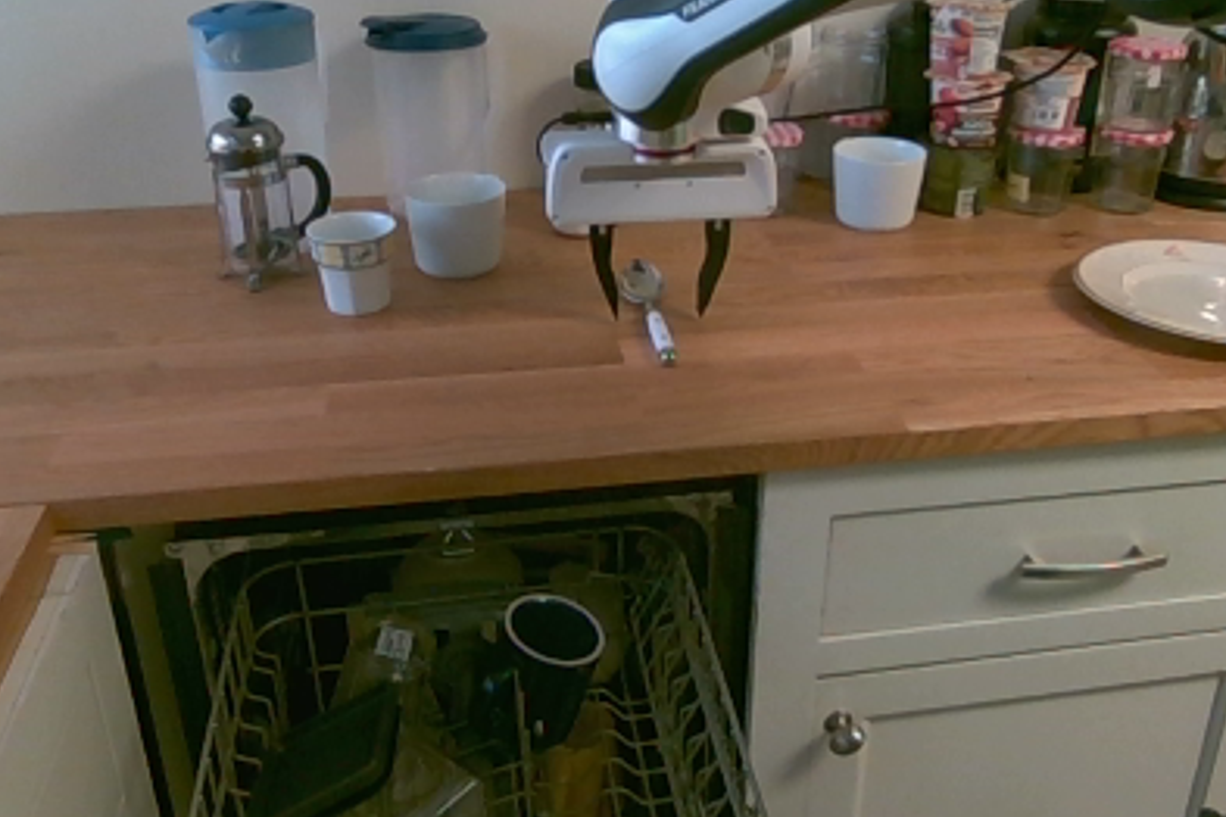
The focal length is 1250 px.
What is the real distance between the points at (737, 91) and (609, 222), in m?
0.213
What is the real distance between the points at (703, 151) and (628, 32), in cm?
19.7
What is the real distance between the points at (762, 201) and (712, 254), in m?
0.067
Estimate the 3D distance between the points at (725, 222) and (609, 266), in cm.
10.9
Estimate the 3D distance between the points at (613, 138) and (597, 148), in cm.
1.6
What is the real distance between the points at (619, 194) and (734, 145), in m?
0.107
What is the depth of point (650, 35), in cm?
85.4
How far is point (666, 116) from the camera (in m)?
0.880
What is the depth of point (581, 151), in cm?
104.4
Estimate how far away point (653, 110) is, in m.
0.877
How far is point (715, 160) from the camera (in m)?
1.059
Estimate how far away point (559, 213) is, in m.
1.070
